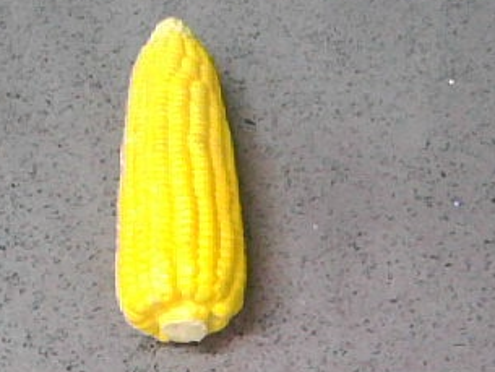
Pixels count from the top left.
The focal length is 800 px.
Prompt: In this picture, how far from the camera is the corn seen at (182, 239)?
Response: 30.5 centimetres.

Prompt: Planning a pinch grasp: is the corn seen at (182, 239) narrower than the 2 centimetres finger gap? Yes or no?
Response: No.

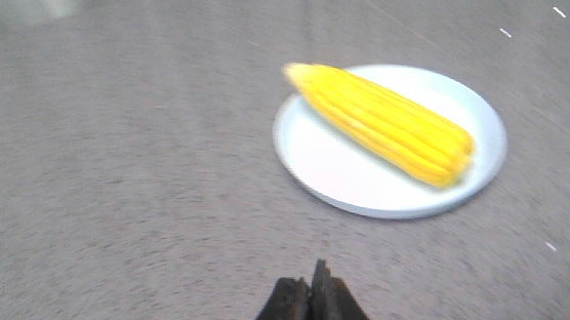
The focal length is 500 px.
Prompt: In this picture, how far from the camera is the plate seen at (333, 166)?
Response: 41.0 centimetres.

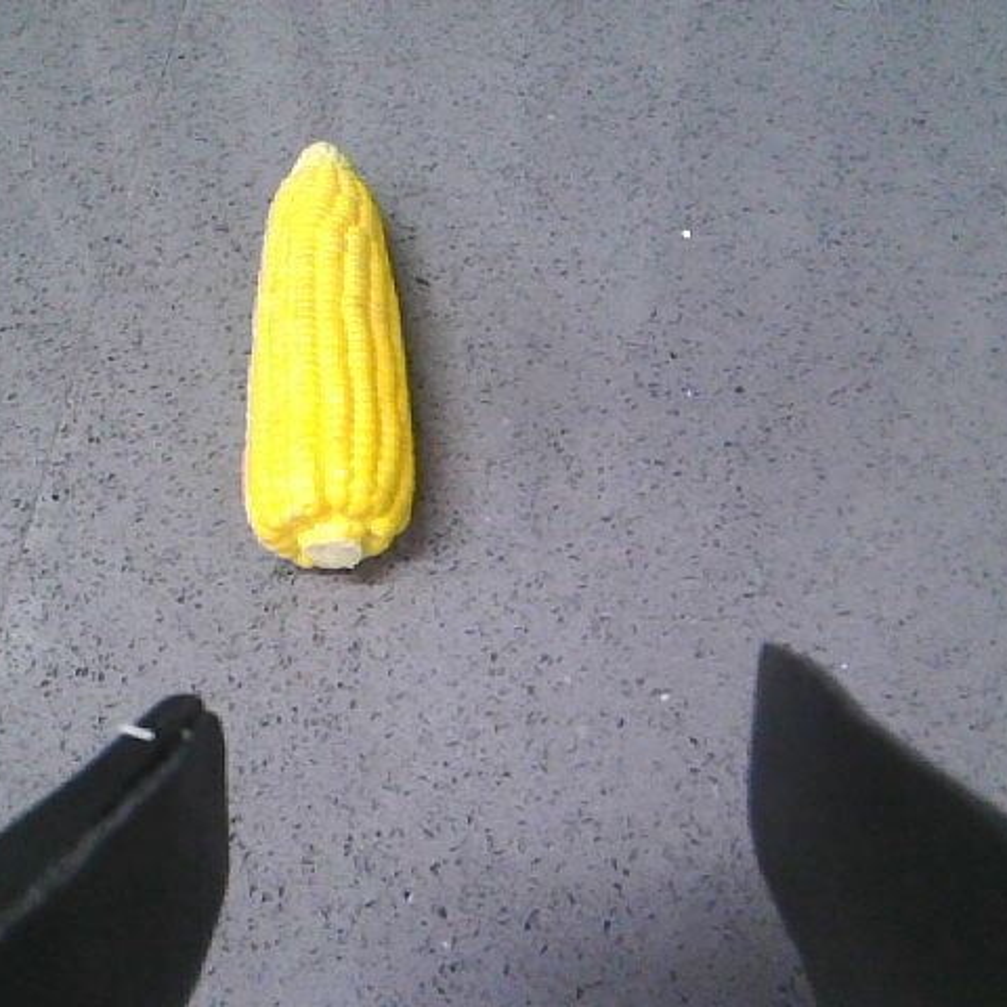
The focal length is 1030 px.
Prompt: In this picture, how far from the camera is the corn seen at (328, 460)?
Response: 29.6 centimetres.

